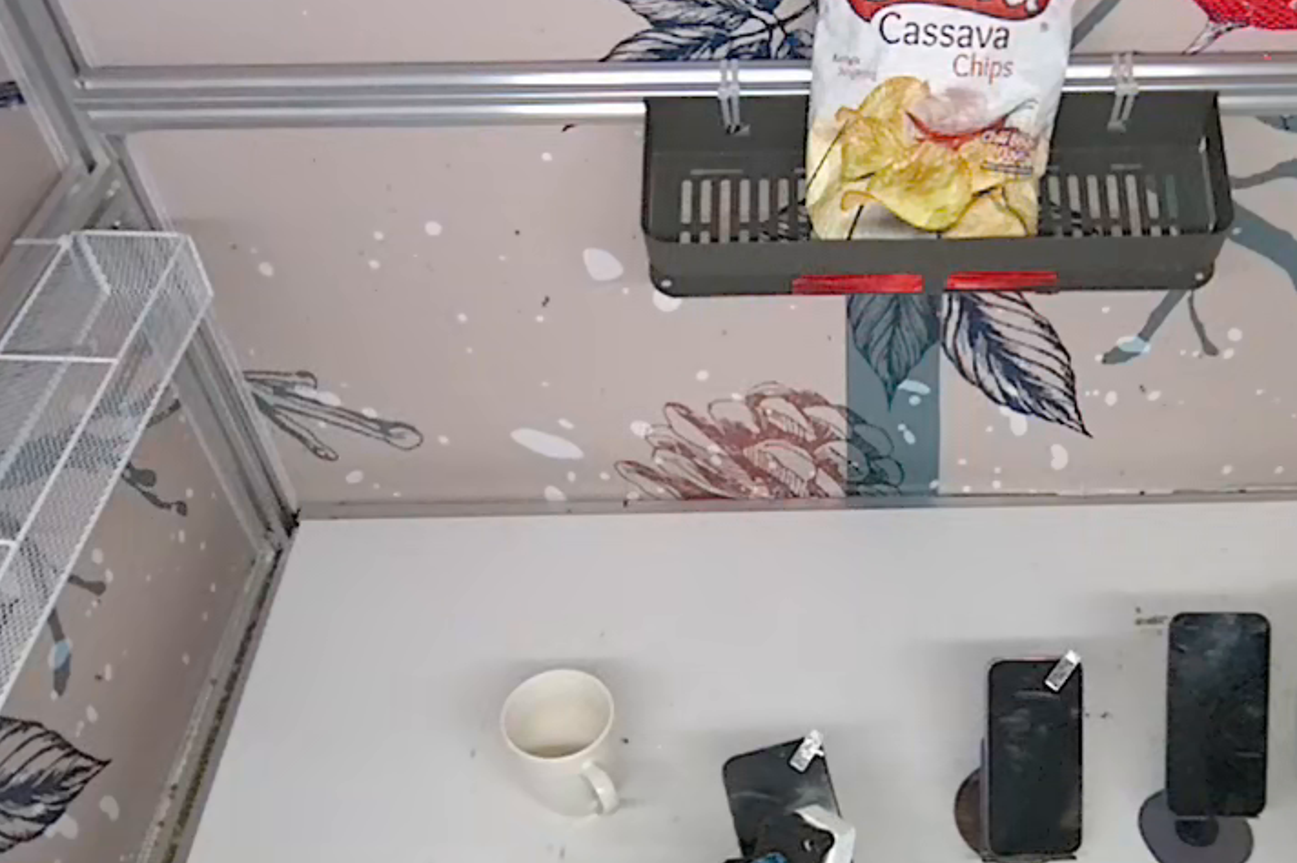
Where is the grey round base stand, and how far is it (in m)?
(1201, 845), 1.004 m
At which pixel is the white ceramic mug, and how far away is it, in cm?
(558, 721), 100.2 cm
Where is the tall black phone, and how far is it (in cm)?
(1217, 736), 94.3 cm
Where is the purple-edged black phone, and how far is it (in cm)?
(1033, 734), 95.7 cm
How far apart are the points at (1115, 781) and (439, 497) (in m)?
0.682
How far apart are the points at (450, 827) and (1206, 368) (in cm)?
75.3
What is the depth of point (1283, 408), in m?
1.218
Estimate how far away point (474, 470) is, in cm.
124.4
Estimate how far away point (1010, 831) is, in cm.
96.0
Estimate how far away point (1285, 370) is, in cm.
118.0
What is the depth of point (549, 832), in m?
1.018
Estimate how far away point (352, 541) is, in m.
1.248
